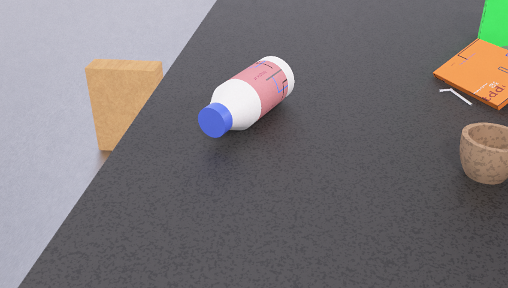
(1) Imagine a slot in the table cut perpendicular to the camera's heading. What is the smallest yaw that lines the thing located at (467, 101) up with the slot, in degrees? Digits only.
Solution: 77
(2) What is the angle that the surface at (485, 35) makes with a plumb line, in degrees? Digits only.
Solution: 0
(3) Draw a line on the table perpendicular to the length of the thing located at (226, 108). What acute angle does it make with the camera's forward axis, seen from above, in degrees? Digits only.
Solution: 60
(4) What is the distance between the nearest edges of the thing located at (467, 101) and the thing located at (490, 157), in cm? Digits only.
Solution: 11.6
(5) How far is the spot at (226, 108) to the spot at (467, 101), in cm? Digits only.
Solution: 27.5
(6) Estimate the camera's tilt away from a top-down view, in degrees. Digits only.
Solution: 60
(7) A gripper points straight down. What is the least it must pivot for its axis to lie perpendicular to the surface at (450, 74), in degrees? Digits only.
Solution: 30
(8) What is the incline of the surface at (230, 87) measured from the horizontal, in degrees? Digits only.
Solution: 26
